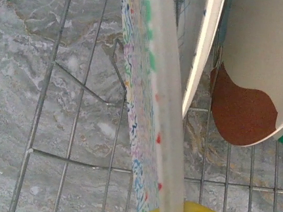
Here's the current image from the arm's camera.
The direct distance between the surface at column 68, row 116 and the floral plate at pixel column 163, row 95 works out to 301 mm.
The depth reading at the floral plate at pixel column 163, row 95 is 58 mm.
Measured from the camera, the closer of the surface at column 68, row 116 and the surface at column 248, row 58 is the surface at column 248, row 58.
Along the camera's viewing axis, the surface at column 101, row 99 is 337 mm out.
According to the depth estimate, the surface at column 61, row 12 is 397 mm from the camera.
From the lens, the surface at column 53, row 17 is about 396 mm away.
